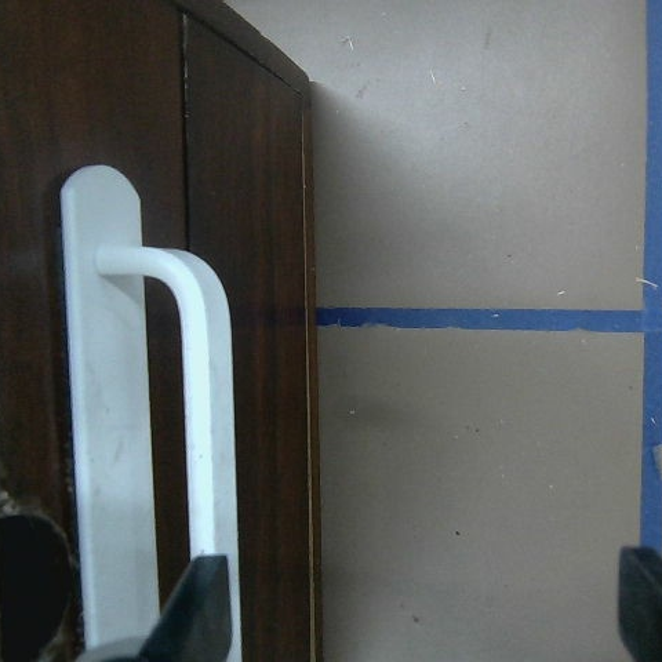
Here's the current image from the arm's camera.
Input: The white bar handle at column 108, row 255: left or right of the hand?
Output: left
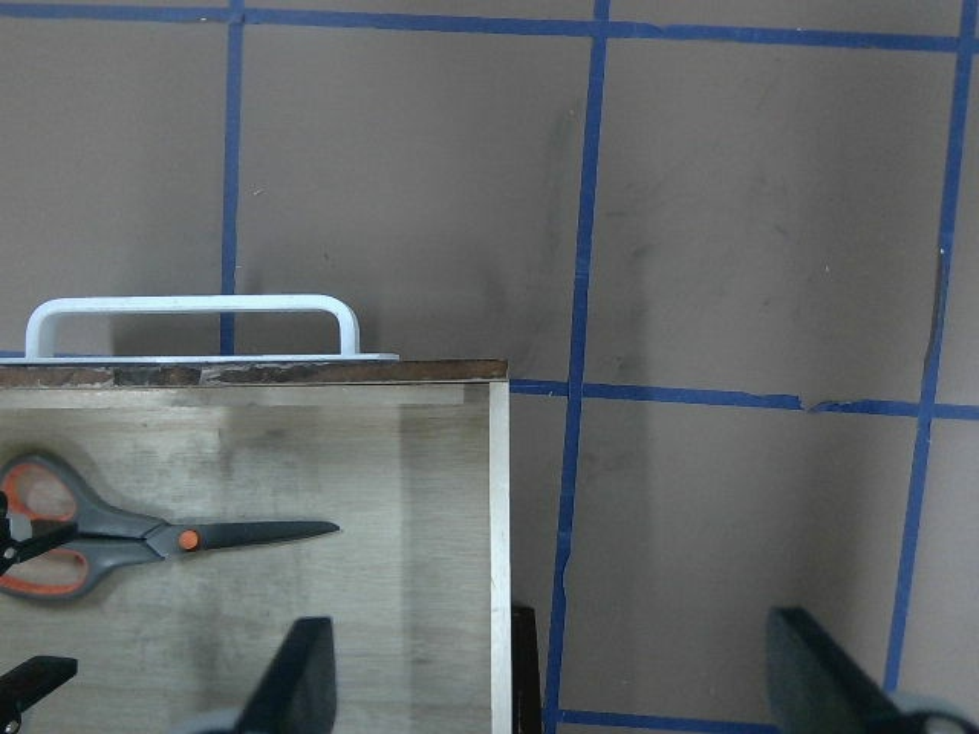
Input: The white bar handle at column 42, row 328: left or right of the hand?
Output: left
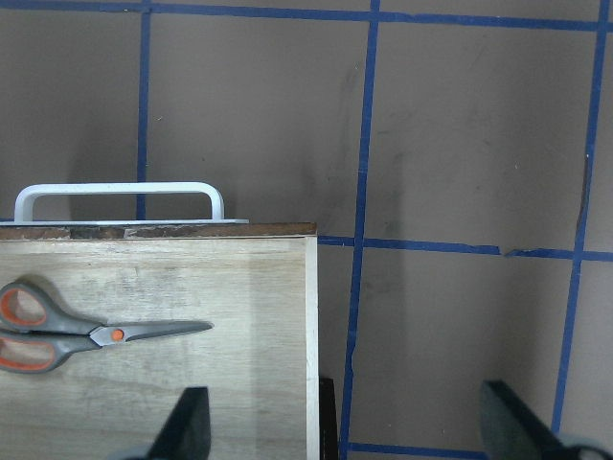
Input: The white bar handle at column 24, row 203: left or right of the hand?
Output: left
